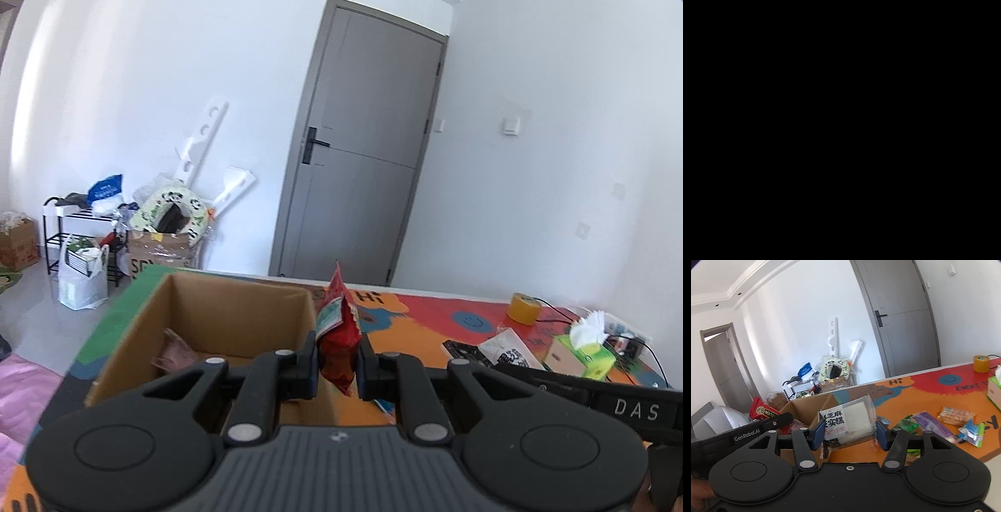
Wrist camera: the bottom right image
The distance of the white cake packet @ column 848, row 423 from the spot at pixel column 828, row 294 is about seven feet.
Taking the white cake packet @ column 848, row 423 as the reference, the spot at pixel column 757, row 361 is farther away by seven feet.
The camera's distance to the spot at pixel column 903, row 277 comes out to five feet.
From where the picture was taken, the spot at pixel column 828, row 294 is about five feet away.
In camera coordinates, the spot at pixel column 772, row 344 has a depth of seven feet.
The spot at pixel column 971, row 380 and the spot at pixel column 887, row 357 are five feet apart.
Checking the spot at pixel column 971, row 380 against the spot at pixel column 887, row 357, the one with less depth is the spot at pixel column 971, row 380.
